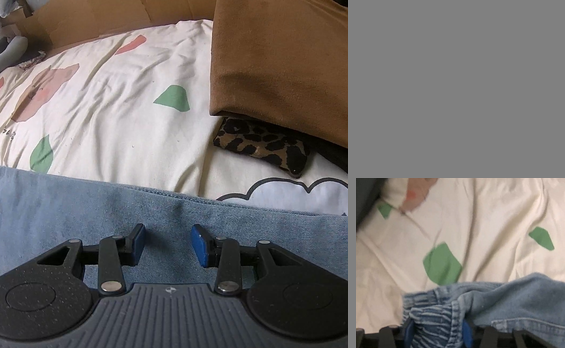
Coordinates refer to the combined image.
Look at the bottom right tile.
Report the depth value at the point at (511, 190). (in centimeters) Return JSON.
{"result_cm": 22.9}
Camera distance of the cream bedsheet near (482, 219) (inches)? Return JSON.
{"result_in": 8.3}
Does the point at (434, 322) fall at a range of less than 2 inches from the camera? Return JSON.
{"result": false}
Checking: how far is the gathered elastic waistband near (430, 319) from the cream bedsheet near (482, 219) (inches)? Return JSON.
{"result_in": 5.8}
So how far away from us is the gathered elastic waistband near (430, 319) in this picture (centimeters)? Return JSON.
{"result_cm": 12.3}
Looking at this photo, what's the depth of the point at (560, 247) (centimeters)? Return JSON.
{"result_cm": 17.9}
